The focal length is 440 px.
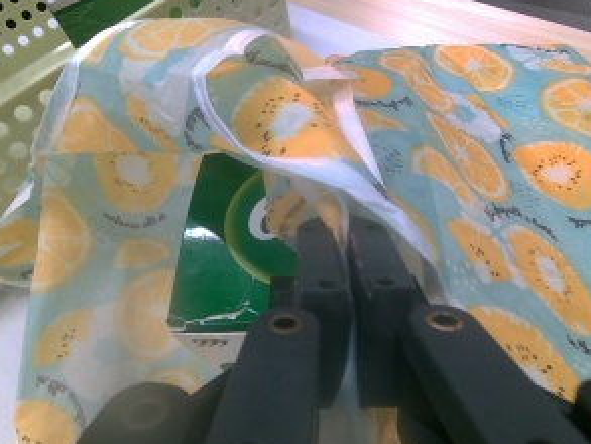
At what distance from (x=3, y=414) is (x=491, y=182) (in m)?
0.259

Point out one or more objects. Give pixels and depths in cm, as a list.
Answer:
- fabric (495,176): 22.2 cm
- carton (218,275): 12.5 cm

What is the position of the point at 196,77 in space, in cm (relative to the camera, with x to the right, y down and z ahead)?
(-2.9, -4.3, 13.0)

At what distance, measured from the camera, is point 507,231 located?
0.665 ft

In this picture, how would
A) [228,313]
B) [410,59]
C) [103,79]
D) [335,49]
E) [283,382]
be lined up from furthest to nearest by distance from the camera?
[335,49] > [410,59] > [103,79] > [228,313] > [283,382]

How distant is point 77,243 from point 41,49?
307mm

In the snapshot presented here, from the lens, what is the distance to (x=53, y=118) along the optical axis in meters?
0.169

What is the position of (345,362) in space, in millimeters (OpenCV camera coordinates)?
(9, 26, 82)

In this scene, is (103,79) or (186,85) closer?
(186,85)

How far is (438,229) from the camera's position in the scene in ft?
0.636

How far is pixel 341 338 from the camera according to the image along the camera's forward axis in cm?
7.9

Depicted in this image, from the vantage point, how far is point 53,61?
15.16 inches

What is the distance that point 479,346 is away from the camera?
0.210ft

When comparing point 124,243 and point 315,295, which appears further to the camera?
point 124,243

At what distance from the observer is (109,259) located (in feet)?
0.568

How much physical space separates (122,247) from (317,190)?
97 millimetres

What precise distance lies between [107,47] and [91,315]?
99mm

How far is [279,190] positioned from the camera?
133mm
